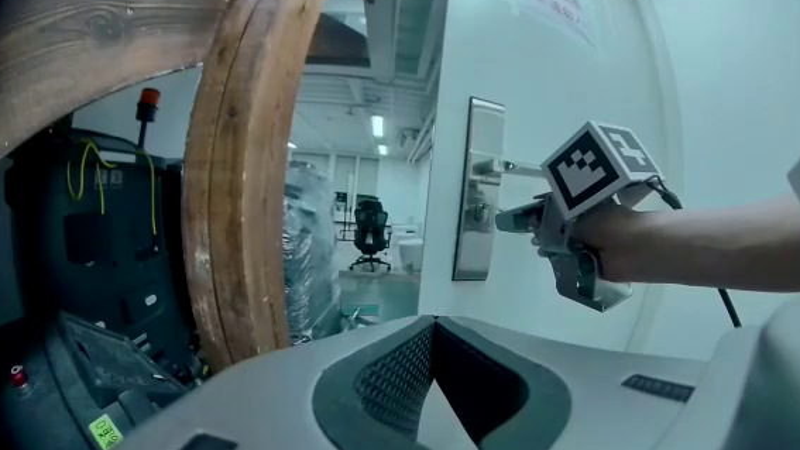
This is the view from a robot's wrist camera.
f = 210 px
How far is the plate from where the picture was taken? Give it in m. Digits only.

0.36

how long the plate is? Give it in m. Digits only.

0.33

